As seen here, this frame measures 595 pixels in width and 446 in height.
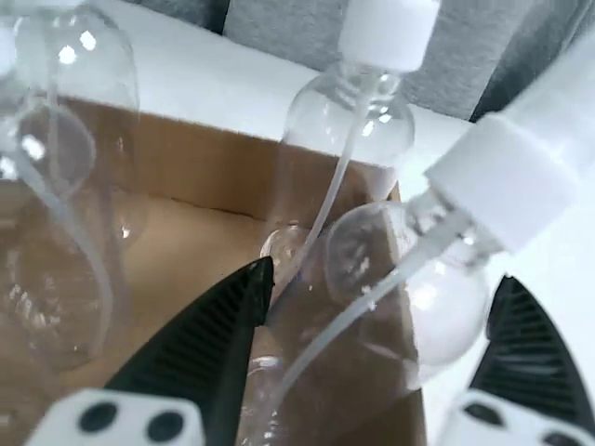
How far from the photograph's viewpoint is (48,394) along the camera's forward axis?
0.15 meters

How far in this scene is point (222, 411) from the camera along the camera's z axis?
85 mm

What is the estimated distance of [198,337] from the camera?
0.318ft

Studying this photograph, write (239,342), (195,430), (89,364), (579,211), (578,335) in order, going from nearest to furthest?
(195,430), (239,342), (89,364), (578,335), (579,211)

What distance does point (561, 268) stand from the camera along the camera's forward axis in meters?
0.24

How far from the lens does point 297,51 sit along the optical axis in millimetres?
314

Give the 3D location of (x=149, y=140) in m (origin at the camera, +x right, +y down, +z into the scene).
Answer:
(-0.071, -0.037, 0.190)

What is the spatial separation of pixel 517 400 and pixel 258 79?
0.927ft

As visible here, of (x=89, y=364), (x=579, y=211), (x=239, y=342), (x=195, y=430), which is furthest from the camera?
(x=579, y=211)

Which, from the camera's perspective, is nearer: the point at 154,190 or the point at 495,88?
the point at 154,190

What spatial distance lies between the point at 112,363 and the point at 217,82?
20.9 cm

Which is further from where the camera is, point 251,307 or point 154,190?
point 154,190

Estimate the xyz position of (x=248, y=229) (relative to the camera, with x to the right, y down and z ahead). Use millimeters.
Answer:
(-30, 3, 214)

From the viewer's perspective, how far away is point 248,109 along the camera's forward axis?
0.29 metres

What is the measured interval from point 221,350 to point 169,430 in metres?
0.03

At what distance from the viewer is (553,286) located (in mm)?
230

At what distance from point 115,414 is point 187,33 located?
1.086 ft

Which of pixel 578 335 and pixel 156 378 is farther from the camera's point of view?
pixel 578 335

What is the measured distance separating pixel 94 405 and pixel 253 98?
25.1 centimetres

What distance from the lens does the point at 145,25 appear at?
33.6 centimetres

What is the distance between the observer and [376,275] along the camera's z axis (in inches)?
4.07

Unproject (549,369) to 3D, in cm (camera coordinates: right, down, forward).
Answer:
(5.0, 3.0, 8.7)

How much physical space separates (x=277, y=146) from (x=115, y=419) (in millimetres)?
141
